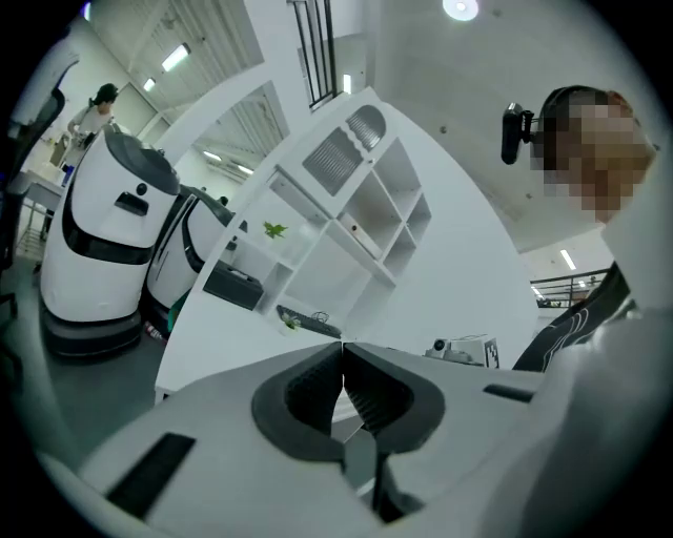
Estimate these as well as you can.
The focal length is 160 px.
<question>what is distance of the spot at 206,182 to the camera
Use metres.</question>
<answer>3.808</answer>
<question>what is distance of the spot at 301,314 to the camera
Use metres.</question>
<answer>0.874</answer>
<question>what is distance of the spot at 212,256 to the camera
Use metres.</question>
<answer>0.426</answer>
